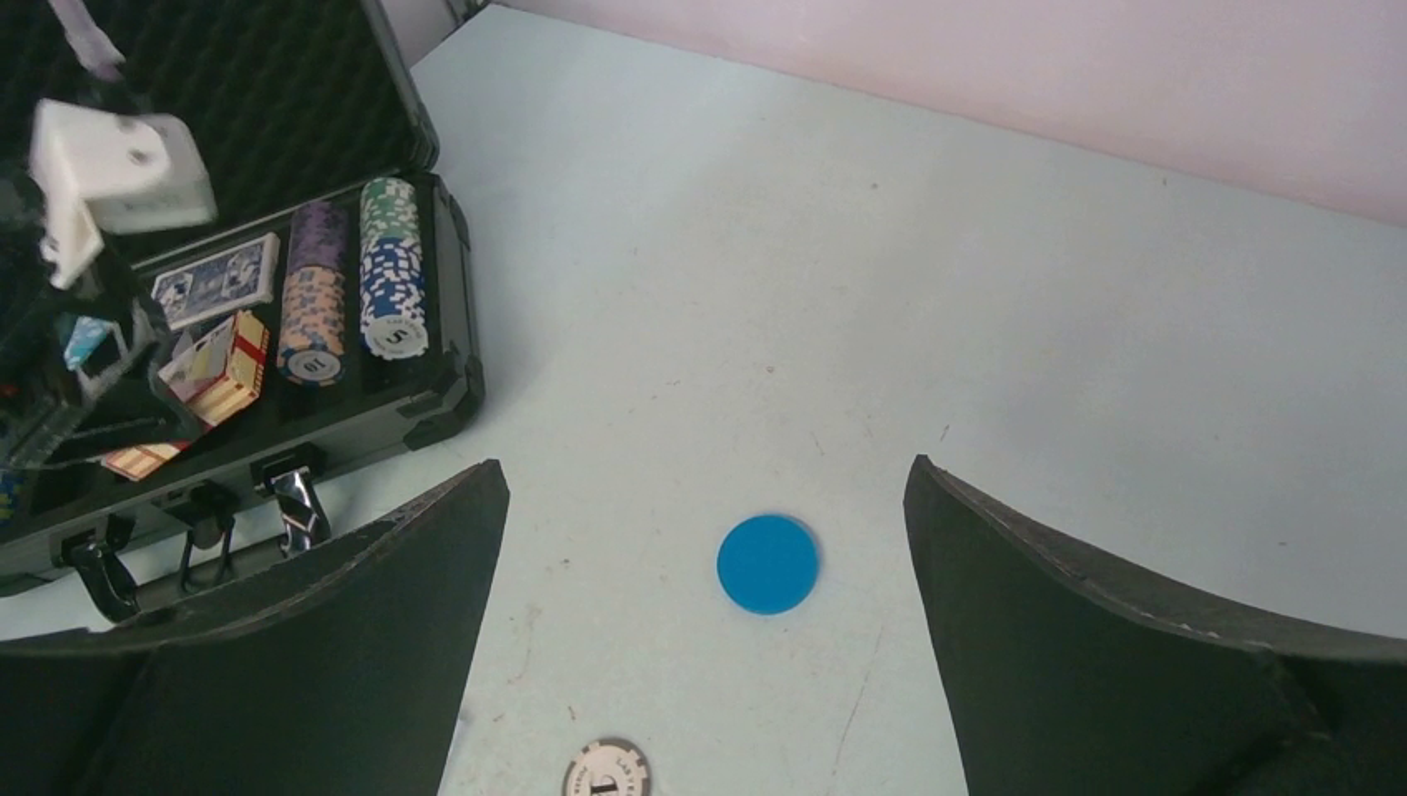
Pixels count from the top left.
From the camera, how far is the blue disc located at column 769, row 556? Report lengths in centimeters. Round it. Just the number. 36
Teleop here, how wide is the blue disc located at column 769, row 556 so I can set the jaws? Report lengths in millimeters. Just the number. 50
